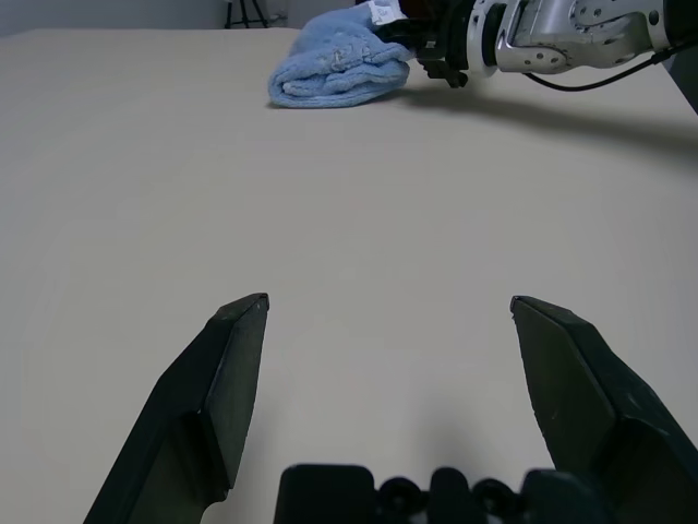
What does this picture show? Two open dark gripper fingers are over a pale tabletop, with another robot arm at the far side by a folded blue cloth.
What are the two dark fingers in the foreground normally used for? Gripping and picking up objects
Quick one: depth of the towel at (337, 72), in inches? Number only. 17.3
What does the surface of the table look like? It is plain, smooth and off-white, with no printed pattern.
